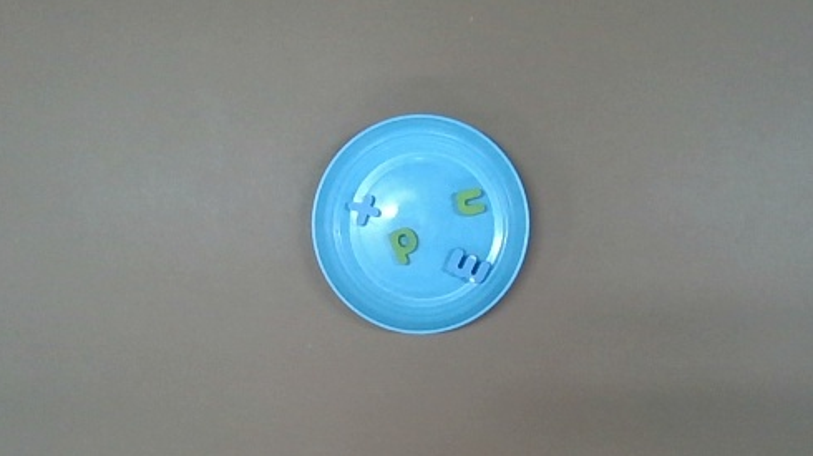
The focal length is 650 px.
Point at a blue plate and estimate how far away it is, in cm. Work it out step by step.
Location: (420, 216)
Edge pixels: (420, 115), (420, 332)
Size in pixels = 332 − 115 = 217 px
Real size ≈ 19.8 cm
Distance = focal length × real size / size in pixels = 650 × 19.8 / 217 = 59.3 cm
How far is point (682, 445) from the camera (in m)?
0.631
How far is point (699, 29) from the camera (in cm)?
58.1
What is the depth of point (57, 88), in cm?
60.7
